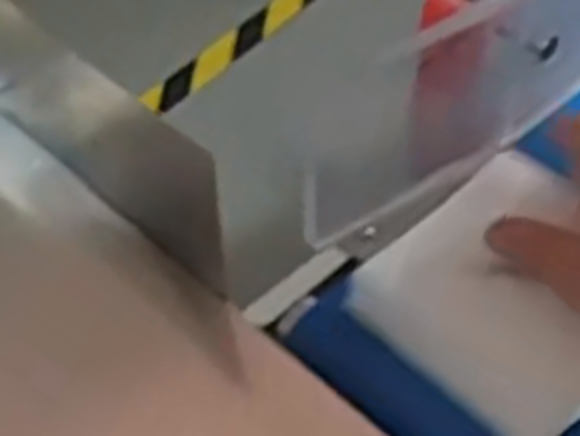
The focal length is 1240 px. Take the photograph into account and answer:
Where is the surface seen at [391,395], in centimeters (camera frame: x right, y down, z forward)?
(4.6, 8.0, 56.0)

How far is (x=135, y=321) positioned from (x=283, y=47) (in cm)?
133.1

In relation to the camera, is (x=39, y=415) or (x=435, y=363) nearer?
(x=435, y=363)

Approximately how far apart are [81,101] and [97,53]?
2.063m

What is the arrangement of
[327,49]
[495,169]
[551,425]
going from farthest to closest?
[327,49], [495,169], [551,425]

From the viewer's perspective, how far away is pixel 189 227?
23.36 inches

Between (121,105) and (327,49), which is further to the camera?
(327,49)

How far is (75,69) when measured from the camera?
0.582m

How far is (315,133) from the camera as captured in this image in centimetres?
203.1

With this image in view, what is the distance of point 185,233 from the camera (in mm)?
598

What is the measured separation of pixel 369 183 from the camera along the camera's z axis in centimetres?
205.2

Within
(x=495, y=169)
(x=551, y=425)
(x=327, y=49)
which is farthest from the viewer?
(x=327, y=49)

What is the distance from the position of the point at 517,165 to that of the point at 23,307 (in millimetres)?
261

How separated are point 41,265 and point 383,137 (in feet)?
4.655

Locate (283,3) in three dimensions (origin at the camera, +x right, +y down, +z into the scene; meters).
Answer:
(-0.012, -0.357, 2.093)

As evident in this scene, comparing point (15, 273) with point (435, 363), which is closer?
point (435, 363)

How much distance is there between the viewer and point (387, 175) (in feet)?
6.725

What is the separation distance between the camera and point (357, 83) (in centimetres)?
198.0

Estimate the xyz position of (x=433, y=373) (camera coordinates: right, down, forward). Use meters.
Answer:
(0.064, 0.070, 0.558)

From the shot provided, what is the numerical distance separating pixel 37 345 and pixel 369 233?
18.3 cm

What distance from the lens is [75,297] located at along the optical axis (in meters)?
0.643

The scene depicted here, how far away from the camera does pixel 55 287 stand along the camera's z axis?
2.102ft

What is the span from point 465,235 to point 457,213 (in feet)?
0.042
